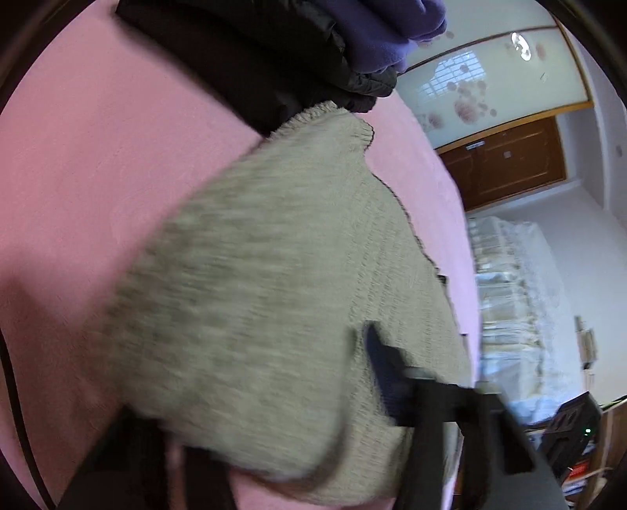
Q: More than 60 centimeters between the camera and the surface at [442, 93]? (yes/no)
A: Yes.
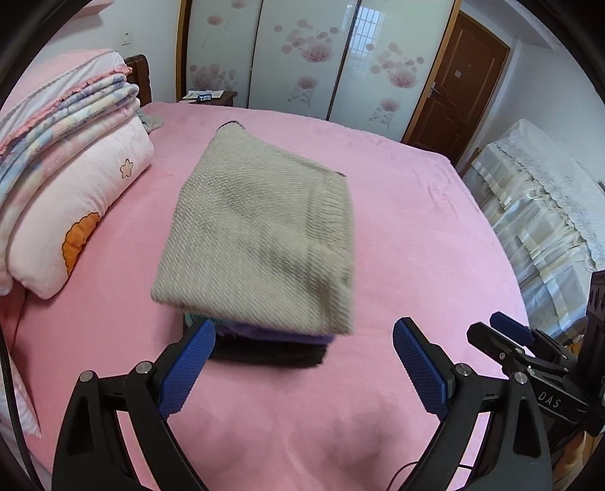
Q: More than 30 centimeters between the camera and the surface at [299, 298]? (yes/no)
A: No.
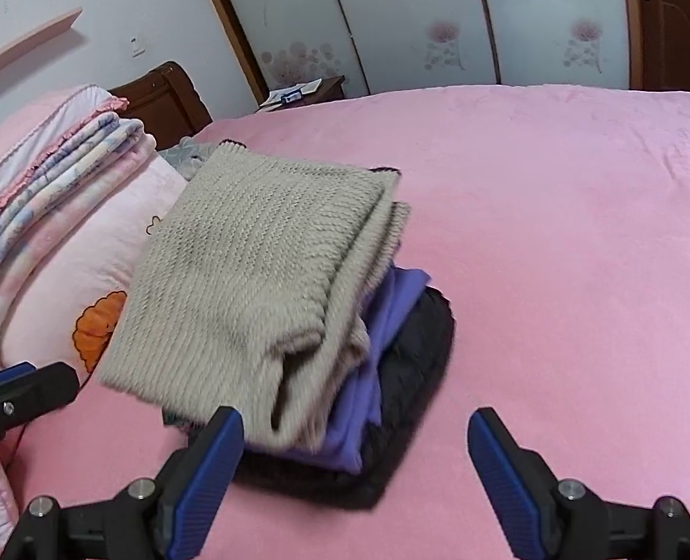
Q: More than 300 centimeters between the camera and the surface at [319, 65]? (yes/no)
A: No.
